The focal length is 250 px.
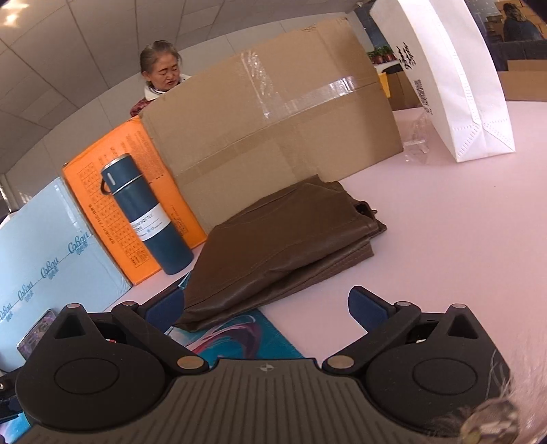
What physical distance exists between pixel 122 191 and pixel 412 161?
48.2 centimetres

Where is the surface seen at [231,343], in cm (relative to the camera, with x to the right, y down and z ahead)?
(-2.9, 10.4, 21.1)

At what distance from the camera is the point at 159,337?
0.07 m

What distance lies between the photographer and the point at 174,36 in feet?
8.85

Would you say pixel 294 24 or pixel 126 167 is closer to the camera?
pixel 126 167

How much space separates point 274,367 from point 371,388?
24 mm

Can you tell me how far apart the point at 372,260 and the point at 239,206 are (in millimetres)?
304

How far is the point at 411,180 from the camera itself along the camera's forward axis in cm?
29.9

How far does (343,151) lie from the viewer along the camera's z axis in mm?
438

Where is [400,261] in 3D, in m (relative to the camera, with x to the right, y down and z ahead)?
(0.116, 0.028, 0.196)

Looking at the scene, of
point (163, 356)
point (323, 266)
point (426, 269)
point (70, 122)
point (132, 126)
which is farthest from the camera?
point (70, 122)

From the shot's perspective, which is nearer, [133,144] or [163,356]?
[163,356]

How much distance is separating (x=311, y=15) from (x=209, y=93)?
523.0cm

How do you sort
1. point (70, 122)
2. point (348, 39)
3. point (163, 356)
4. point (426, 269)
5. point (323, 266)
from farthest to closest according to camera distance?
point (70, 122), point (348, 39), point (323, 266), point (426, 269), point (163, 356)

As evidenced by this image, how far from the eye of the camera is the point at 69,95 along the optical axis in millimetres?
2360

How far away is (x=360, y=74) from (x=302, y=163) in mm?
204

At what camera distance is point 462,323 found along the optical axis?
0.07 m

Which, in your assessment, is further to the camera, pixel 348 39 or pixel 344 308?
pixel 348 39

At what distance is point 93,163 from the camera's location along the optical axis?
417mm

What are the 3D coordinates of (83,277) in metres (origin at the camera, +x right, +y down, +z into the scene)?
(-0.376, 0.103, 0.428)

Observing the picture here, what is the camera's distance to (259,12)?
3.01m

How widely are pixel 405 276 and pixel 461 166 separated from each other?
0.21 metres

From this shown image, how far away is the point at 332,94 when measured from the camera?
0.40 metres
